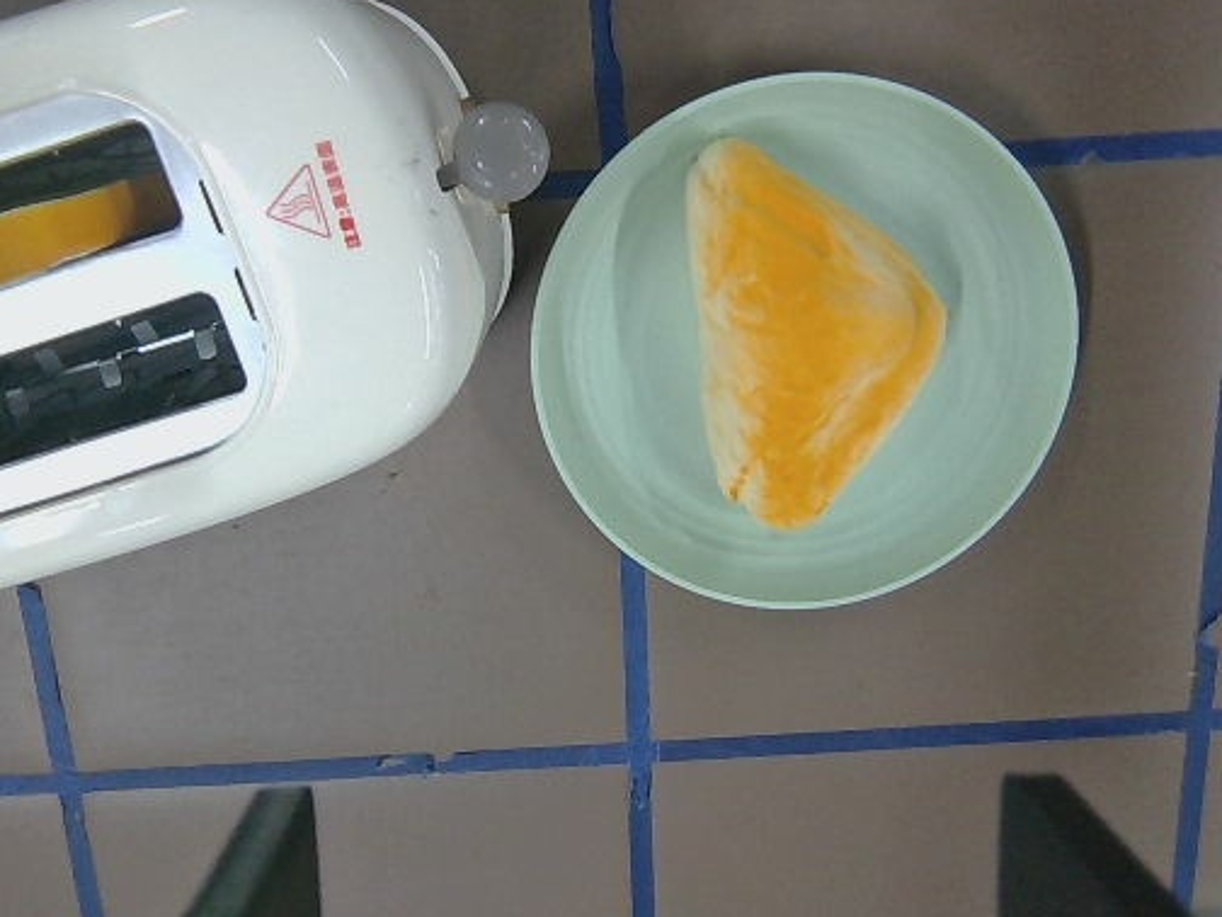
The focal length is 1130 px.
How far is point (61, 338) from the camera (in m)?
0.273
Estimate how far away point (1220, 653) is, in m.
0.460
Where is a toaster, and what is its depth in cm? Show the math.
Position in the image: (151, 253)
Endpoints: (56, 5), (208, 522)
Size in pixels = √((208 − 56)² + (522 − 5)²) = 539 px
Actual size ≈ 12.5 cm
Depth = focal length × actual size ÷ size in pixels = 1130 × 12.5 ÷ 539 = 26.2 cm
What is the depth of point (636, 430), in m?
0.428
